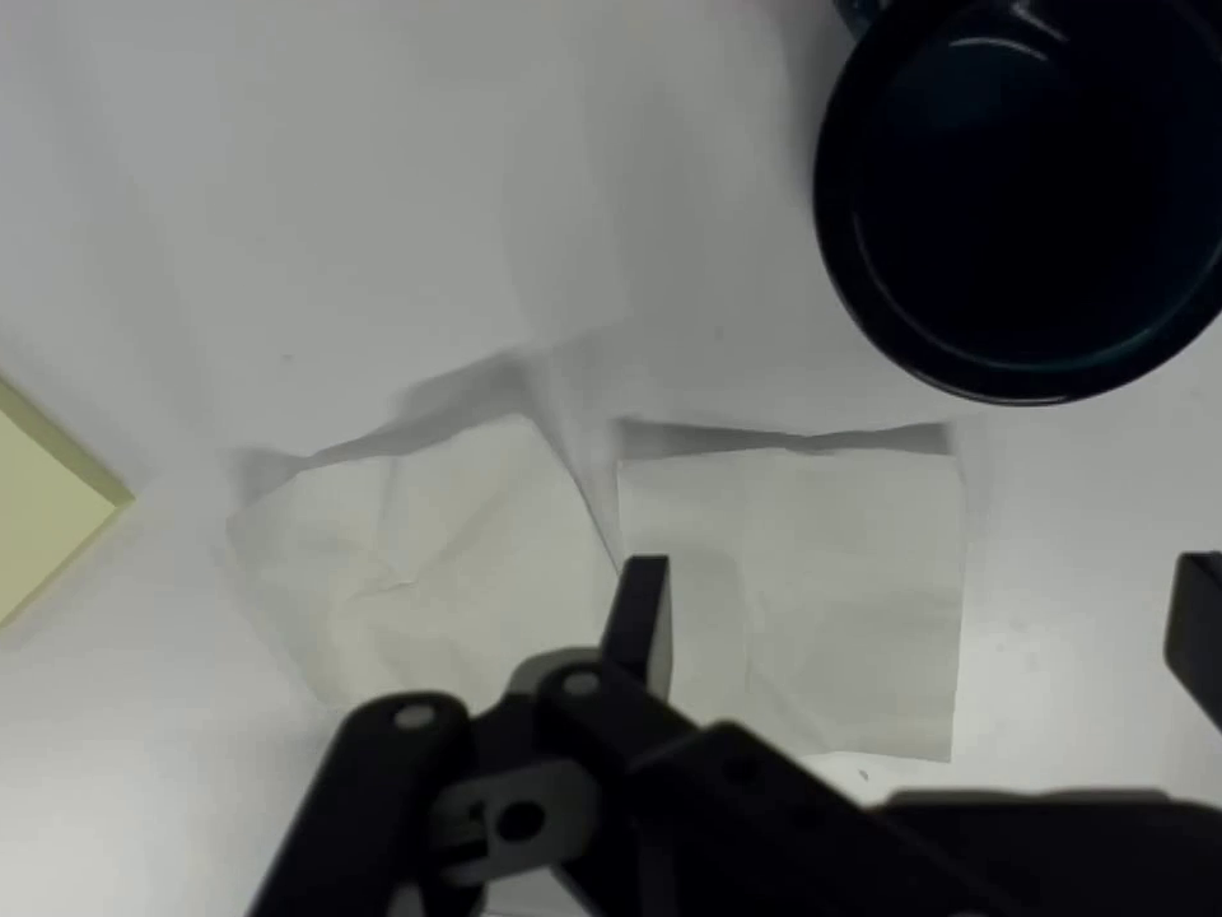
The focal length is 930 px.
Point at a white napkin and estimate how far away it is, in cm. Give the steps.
Location: (424, 558)
Opposite edges: (262, 630), (593, 528)
Apparent size = √((593 − 262)² + (630 − 528)²) = 346 px
Real size ≈ 13.1 cm
Distance from the camera = focal length × real size ÷ apparent size = 930 × 13.1 ÷ 346 = 35.2 cm
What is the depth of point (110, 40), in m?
0.280
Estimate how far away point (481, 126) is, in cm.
28.8
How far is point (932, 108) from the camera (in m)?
0.278
